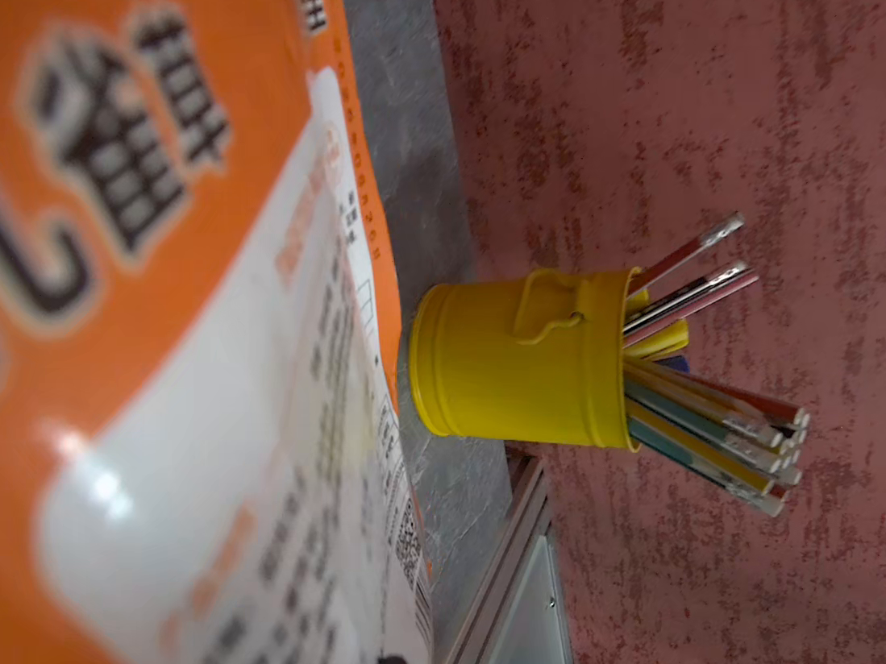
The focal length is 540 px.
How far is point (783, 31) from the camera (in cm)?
30.9
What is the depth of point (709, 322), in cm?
39.5
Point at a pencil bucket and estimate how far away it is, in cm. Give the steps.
Position in the image: (516, 346)
Edges: (519, 280), (519, 439)
Size in pixels = 439 - 280 = 159 px
Actual size ~ 8.2 cm
Distance from the camera = focal length * actual size / size in pixels = 540 * 8.2 / 159 = 27.8 cm
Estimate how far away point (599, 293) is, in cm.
26.6
